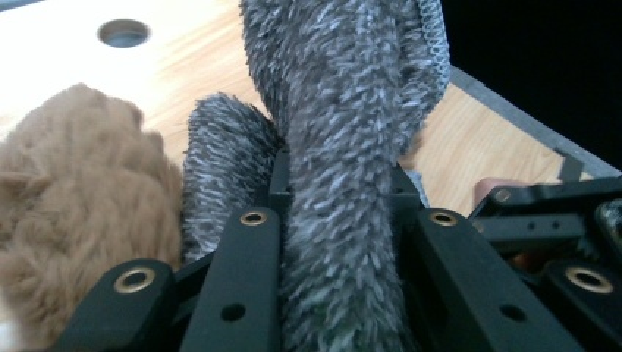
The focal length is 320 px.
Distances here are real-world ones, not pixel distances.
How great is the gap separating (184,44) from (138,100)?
0.295ft

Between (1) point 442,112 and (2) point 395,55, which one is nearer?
(2) point 395,55

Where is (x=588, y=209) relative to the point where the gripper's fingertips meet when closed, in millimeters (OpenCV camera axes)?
(116, 19, 29)

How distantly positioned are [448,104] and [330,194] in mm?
345

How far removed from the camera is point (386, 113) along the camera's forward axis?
0.253 ft

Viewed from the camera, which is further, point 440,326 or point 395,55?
point 395,55

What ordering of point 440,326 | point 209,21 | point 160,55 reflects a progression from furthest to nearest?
point 209,21
point 160,55
point 440,326

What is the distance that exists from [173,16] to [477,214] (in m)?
0.371

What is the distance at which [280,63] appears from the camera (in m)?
0.095

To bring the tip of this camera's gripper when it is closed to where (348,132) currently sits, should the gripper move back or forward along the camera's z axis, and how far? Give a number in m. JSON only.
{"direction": "back", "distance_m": 0.034}

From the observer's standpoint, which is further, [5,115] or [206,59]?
[206,59]

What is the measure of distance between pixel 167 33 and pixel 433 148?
12.14 inches

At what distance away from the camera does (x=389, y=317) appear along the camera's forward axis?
6.3 cm

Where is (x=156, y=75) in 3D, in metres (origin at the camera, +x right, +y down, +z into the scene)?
(-0.150, -0.098, 0.307)

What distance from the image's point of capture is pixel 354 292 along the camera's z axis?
0.205ft

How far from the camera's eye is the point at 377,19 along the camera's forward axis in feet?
0.269

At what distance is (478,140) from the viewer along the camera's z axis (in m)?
0.345

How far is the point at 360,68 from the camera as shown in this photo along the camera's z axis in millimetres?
79

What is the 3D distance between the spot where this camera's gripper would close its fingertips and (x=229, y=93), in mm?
234

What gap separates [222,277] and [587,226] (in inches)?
6.09

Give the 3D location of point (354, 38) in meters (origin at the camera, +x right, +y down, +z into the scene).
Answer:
(0.011, -0.035, 0.080)

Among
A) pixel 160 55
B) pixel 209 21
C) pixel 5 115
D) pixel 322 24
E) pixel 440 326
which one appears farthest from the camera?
pixel 209 21

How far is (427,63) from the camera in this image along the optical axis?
101mm

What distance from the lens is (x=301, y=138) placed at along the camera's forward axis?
0.080 m

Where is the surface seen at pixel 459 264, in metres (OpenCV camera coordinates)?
(0.028, 0.017, 0.060)

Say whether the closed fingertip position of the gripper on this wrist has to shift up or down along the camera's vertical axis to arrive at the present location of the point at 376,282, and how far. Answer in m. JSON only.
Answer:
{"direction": "down", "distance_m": 0.026}

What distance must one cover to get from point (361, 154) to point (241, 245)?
3.3cm
